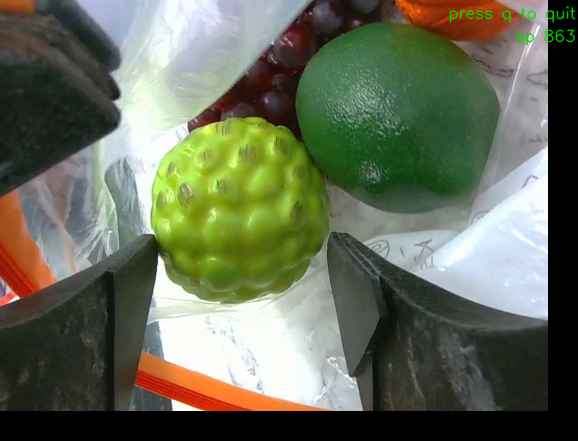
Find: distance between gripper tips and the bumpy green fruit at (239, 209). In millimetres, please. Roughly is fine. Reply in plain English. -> Roughly 23 millimeters.
